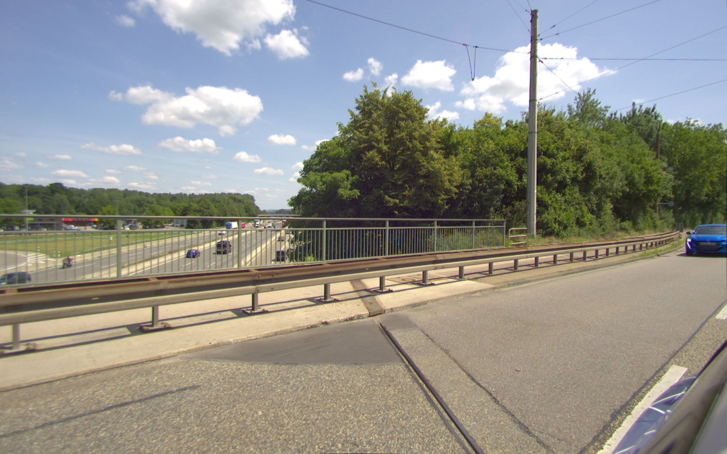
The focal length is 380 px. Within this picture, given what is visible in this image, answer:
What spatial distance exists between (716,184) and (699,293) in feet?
239

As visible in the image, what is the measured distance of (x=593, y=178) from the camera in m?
24.9

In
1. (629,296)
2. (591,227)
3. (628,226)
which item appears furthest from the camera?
(628,226)

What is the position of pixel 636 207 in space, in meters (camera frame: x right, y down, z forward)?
(26.96, -1.43, 36.43)

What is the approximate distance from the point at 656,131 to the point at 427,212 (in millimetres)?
53377

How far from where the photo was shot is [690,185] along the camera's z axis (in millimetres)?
54885

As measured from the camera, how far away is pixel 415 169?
1745cm

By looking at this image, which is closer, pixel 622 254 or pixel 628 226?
pixel 622 254

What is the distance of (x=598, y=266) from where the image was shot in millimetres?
12256

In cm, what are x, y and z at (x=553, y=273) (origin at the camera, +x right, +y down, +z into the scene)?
(544, 137, 1049)

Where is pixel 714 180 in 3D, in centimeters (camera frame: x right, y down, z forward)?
(5648, -640, 5962)

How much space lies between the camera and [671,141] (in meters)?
53.2

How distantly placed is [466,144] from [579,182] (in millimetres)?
9687

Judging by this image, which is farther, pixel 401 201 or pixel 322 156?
pixel 322 156

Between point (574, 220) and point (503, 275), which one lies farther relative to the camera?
point (574, 220)

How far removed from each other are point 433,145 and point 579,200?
40.3 ft

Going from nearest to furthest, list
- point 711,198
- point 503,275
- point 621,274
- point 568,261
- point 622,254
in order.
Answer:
point 503,275
point 621,274
point 568,261
point 622,254
point 711,198

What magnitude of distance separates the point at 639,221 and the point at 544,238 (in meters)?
22.5

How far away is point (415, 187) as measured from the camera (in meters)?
17.5

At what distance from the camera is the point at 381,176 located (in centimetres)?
1764

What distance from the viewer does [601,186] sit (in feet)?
89.3

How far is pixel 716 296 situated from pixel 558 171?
53.0 ft

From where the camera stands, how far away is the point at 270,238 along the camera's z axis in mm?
9317
